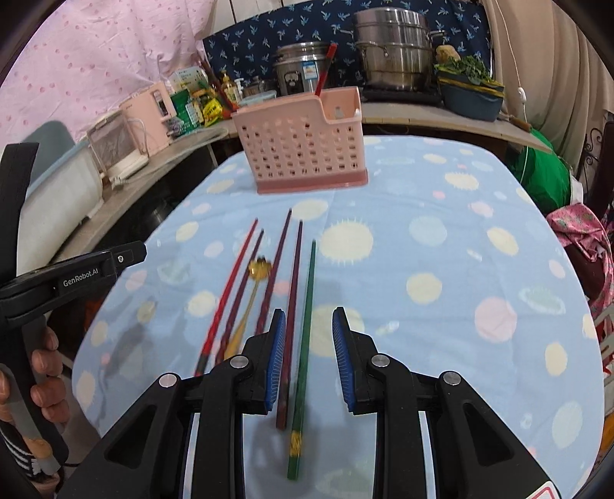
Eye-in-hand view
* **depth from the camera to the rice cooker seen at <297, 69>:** 0.68 m
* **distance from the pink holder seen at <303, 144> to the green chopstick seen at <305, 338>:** 0.26 m
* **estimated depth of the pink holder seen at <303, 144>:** 0.31 m
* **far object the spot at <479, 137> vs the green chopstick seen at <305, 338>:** the spot at <479, 137>
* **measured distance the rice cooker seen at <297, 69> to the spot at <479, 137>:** 0.67 m
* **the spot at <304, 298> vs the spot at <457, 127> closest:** the spot at <304, 298>
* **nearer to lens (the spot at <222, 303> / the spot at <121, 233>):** the spot at <222, 303>
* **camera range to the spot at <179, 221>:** 0.38 m
